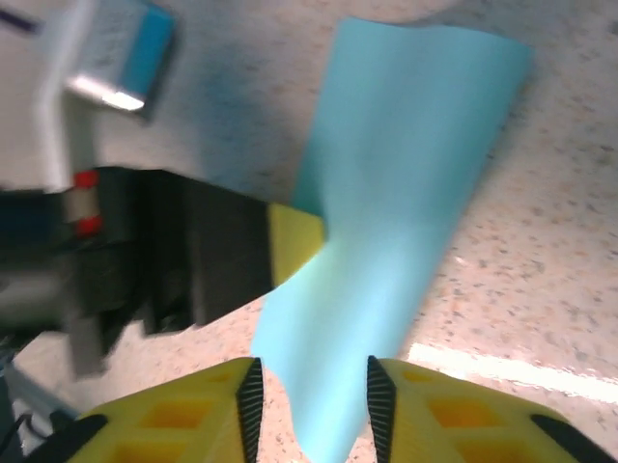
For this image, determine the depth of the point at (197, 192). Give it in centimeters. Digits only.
14.1
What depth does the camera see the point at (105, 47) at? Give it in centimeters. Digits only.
12.9
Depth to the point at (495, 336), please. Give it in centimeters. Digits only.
14.7
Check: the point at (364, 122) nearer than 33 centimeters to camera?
Yes
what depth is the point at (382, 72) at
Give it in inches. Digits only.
6.1
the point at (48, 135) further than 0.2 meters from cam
No
